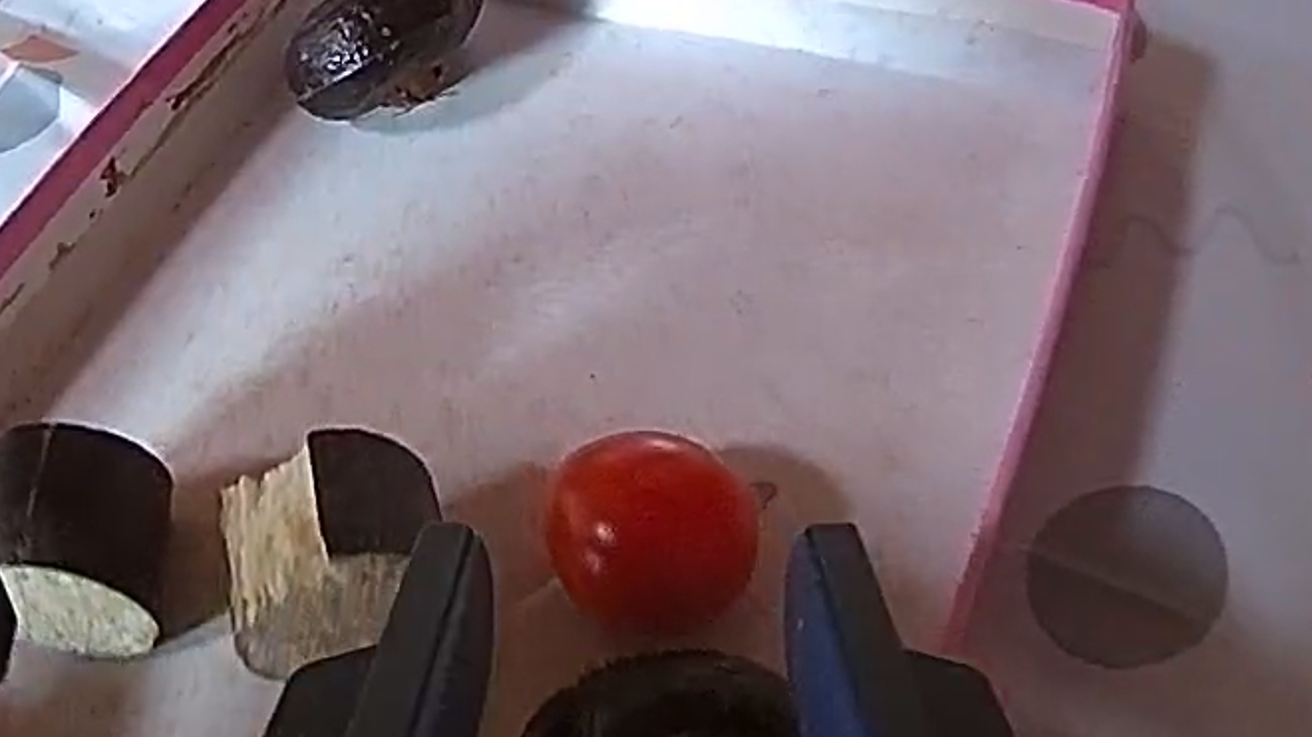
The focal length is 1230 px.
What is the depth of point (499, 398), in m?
0.206
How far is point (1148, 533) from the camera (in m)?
0.169
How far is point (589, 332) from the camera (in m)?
0.212
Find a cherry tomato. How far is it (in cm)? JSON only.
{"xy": [645, 525], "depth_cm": 16.2}
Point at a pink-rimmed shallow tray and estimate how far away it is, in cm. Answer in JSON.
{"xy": [756, 183], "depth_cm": 22.7}
